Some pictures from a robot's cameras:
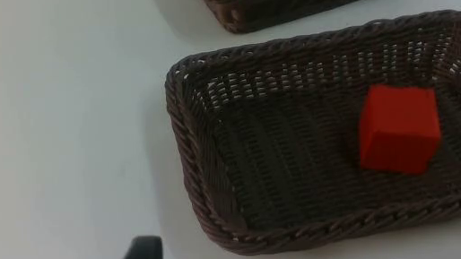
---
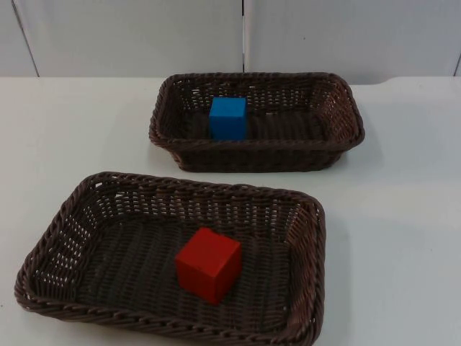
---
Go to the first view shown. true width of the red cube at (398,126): 6.2 cm.
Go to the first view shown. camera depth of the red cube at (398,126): 41.8 cm.
